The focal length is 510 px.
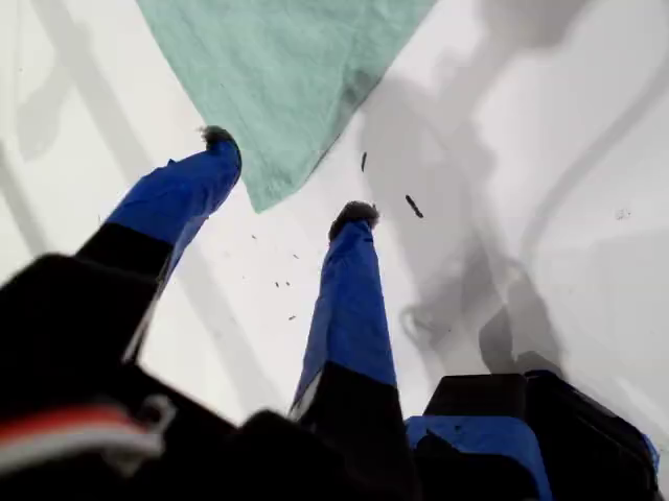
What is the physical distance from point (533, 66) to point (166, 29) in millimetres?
225

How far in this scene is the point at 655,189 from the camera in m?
0.236

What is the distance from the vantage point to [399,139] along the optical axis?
0.932ft

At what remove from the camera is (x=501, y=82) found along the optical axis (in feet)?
0.839

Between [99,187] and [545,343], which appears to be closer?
[545,343]

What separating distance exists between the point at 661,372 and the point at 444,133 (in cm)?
16.0

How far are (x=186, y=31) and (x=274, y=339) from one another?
20.8 centimetres

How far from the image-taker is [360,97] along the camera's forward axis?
0.945ft

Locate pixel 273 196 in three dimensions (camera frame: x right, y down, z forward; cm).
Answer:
(-3.7, -3.5, 32.9)

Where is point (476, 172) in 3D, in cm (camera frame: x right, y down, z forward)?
(7.7, -4.1, 27.1)

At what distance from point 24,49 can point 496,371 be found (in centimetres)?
40.1

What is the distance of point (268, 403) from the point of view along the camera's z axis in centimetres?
37.0

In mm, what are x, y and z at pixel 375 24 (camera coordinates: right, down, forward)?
(24, -121, 274)

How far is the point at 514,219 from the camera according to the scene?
0.268 meters

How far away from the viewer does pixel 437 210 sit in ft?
0.932

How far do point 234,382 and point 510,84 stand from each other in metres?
0.271

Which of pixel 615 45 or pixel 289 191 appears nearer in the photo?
pixel 615 45

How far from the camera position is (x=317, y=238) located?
1.056ft

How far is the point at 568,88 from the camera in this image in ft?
0.798

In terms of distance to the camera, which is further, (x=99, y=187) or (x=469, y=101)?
(x=99, y=187)

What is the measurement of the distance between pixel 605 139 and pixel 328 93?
14.5cm
